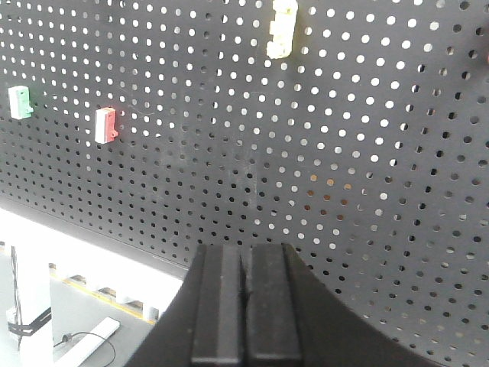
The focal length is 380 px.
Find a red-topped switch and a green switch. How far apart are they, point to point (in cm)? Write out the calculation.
Red-topped switch: pixel (105, 133), depth: about 41.7 cm
Green switch: pixel (21, 110), depth: about 45.5 cm
Difference across the image: about 11.9 cm
Depth difference = 45.5 - 41.7 = 3.8 cm
Distance = sqrt(difference across the image^2 + depth difference^2) = sqrt(11.9^2 + 3.8^2) = 12.5 cm
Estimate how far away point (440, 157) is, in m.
0.311
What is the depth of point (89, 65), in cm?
41.4
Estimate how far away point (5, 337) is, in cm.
133.6
